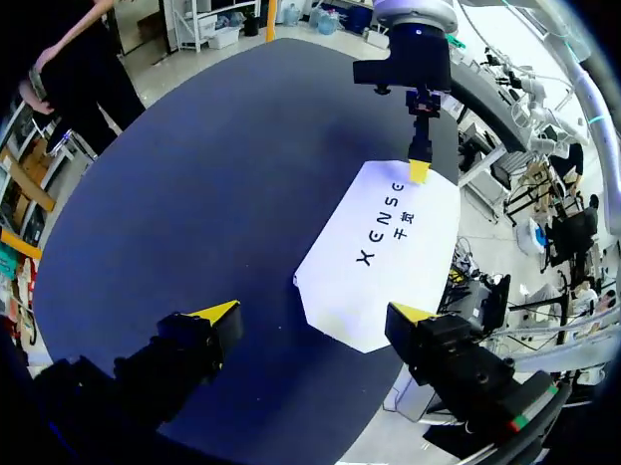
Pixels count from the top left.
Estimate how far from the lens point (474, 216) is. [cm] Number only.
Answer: 139
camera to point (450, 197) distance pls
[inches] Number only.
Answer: 9
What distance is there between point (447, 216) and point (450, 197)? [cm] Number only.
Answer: 3
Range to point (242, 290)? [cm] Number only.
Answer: 24
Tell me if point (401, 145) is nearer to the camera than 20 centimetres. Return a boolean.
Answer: false
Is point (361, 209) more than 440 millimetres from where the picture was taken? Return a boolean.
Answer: false
